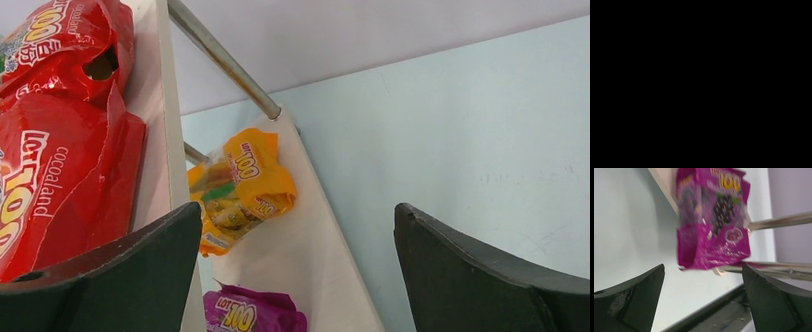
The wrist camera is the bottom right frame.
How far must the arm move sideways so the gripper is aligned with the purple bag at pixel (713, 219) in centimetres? 1.7 to the right
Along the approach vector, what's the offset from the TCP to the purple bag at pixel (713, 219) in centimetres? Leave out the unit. 8.4
